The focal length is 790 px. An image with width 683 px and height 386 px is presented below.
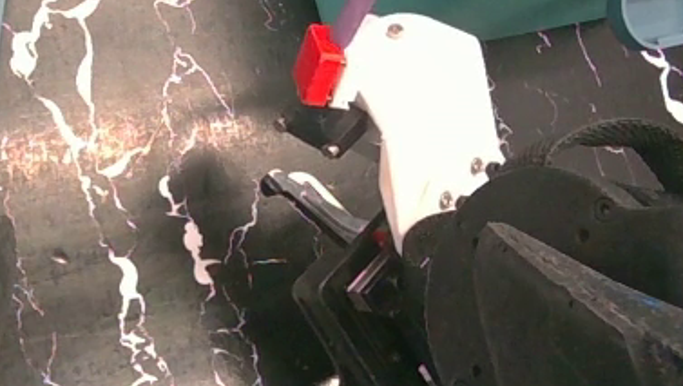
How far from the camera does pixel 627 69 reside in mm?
474

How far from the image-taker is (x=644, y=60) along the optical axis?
1.579 feet

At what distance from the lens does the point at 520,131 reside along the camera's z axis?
43.6 centimetres

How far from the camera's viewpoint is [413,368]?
0.268 m

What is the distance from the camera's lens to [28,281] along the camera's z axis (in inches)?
12.56

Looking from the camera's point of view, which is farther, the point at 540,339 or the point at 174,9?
the point at 174,9

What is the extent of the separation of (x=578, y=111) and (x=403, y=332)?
0.244 m

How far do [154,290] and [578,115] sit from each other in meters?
0.258

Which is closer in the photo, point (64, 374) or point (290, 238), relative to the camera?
point (64, 374)

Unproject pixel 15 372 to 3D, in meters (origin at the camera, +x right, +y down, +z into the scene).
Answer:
(-0.134, 0.074, 0.312)

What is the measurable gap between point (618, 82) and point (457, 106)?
255 mm

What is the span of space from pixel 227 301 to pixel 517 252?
0.783 feet

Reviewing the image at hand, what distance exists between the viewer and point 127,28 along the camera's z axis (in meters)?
0.352

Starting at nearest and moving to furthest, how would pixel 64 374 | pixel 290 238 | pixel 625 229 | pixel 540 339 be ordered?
pixel 540 339 → pixel 625 229 → pixel 64 374 → pixel 290 238

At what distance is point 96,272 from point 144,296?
2.3cm

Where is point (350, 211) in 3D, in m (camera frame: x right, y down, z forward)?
(0.003, 0.008, 0.385)

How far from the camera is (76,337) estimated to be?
324 mm

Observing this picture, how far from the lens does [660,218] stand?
139 mm

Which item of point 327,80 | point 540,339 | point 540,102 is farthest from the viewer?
point 540,102

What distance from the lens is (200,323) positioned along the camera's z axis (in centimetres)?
34.8

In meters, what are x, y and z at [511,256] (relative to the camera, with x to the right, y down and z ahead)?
(0.028, 0.010, 0.135)

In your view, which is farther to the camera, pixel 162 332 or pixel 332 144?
pixel 162 332
